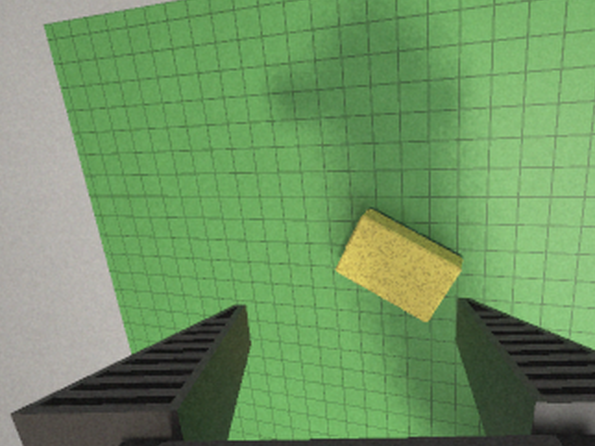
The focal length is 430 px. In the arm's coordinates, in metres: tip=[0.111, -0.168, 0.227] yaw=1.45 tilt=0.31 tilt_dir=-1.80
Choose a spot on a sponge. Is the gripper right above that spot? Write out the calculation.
Sponge: at (400, 263)
Spot straight below the gripper: (440, 167)
Gap right in the image ≈ -0.031 m
Gap up in the image ≈ -0.084 m
Image right, in the arm's axes = (cos(yaw), sin(yaw)) = (cos(1.45), sin(1.45)) = (0.121, 0.993)
Image up, in the arm's axes = (-sin(yaw), cos(yaw)) = (-0.993, 0.121)
Move = gap right * image right + gap up * image up = -0.031 * (0.121, 0.993) + (-0.084) * (-0.993, 0.121) = (0.080, -0.041) m
Target = tip + move = (0.111, -0.168) + (0.080, -0.041) = (0.191, -0.209) m
Length of the move = sqrt(0.080^2 + (-0.041)^2) = 0.090 m
Lined up (within 0.02 m)? 0.090 >= 0.02, so no
